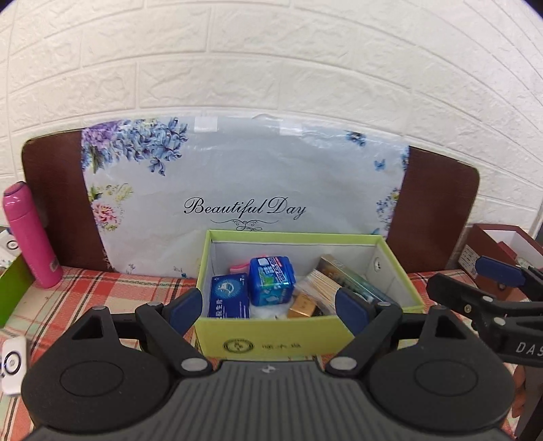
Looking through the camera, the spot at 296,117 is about thirty-two centimetres away.
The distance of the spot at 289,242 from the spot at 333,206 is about nine centimetres.
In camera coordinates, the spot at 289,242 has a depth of thirty-eight centimetres.
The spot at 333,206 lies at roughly thirty-seven centimetres from the camera.
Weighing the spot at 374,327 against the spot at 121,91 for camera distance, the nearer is the spot at 374,327.
